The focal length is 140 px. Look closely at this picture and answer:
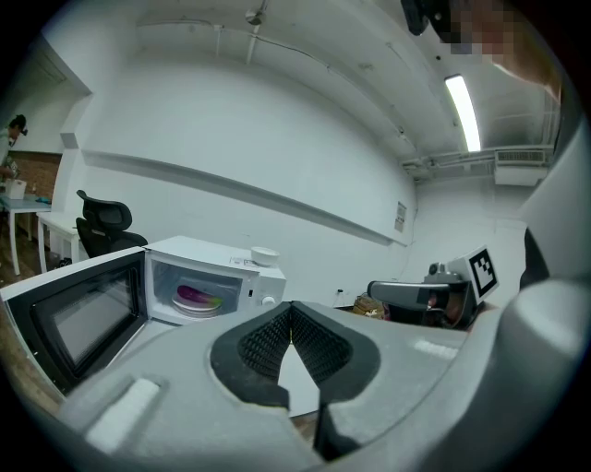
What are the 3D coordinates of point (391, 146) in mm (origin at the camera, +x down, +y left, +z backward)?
(-1618, -1807, -1999)

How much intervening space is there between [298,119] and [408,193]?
9.069 feet

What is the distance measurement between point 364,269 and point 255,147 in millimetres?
2436

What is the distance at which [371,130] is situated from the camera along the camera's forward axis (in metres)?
1.834

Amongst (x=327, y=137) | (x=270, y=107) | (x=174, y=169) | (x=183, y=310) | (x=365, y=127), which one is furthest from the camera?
(x=365, y=127)

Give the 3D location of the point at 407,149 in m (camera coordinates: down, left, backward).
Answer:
(-1.566, -2.133, -1.917)

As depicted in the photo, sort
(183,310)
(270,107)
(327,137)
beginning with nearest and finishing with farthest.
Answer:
(183,310) → (270,107) → (327,137)

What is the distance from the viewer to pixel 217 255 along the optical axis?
0.431 m

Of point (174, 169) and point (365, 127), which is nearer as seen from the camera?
point (174, 169)

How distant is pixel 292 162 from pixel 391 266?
2874mm

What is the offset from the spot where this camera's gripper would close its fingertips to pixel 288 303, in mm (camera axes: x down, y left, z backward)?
(3, 11, 3)

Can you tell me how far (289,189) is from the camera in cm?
144.3

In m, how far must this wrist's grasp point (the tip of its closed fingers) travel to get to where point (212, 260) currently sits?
0.362

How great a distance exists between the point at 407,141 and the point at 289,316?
2811 millimetres

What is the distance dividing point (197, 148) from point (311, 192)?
1.267 metres

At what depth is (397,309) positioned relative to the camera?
15.5cm

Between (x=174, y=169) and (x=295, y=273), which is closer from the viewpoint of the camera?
(x=174, y=169)

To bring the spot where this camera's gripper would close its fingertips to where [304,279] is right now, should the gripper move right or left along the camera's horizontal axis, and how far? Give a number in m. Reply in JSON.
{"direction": "right", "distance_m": 0.148}

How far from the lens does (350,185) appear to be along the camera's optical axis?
1.763 meters

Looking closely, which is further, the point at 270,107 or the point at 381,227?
the point at 381,227

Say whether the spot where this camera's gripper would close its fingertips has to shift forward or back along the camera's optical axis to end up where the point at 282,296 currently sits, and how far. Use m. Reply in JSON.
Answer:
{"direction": "forward", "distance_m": 0.289}

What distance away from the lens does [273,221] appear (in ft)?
5.094

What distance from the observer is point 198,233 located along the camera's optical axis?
126.3 cm

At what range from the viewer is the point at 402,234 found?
250.8 centimetres

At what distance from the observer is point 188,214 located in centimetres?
120.8

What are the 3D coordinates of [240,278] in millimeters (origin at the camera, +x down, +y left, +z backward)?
(136, 157, -398)

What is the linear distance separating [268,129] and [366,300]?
288.6cm
